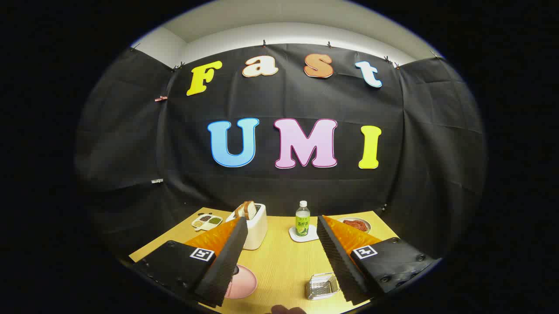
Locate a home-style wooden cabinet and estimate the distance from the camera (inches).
This image doesn't seem to have a home-style wooden cabinet in it.

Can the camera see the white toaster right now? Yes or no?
yes

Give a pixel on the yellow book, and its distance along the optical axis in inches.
This image doesn't seem to have a yellow book in it.

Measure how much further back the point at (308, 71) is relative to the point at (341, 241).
24.3 inches

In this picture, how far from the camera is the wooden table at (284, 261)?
16.2 inches

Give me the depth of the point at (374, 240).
3.1 inches

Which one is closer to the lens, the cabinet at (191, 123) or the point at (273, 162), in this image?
The camera can't see the cabinet from here.

